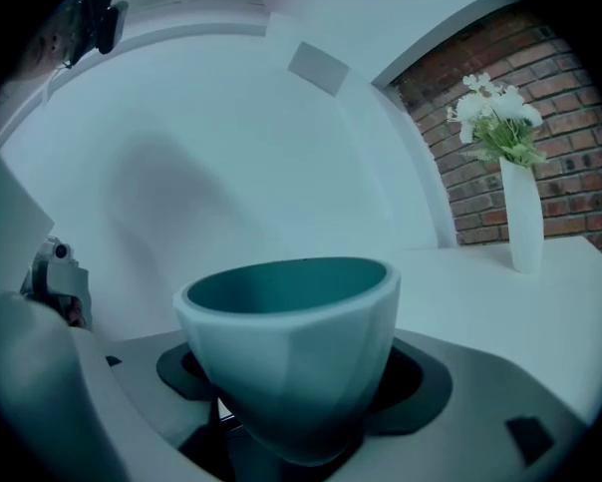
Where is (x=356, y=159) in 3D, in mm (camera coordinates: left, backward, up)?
(-202, -494, 299)

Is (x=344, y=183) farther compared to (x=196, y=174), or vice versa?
(x=344, y=183)

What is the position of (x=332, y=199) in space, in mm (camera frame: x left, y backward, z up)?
(-94, -435, 125)

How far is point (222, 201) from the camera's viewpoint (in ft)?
1.037

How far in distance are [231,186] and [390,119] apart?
1.760 feet

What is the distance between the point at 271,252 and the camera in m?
0.356

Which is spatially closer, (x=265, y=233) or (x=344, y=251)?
(x=265, y=233)

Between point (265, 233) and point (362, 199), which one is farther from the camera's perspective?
point (362, 199)

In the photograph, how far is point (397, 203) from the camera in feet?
1.541

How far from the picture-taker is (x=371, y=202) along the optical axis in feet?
1.633

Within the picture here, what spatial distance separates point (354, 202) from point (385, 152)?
21.6 cm

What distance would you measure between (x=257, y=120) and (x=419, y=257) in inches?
24.90

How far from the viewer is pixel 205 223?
30.0cm

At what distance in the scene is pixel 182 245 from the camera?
10.92 inches

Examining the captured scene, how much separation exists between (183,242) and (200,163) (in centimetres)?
19.3

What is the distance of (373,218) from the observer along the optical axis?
1.619ft

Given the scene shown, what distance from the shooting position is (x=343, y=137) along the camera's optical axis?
1.587 feet

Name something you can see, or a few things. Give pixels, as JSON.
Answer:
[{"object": "cup", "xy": [294, 338]}]
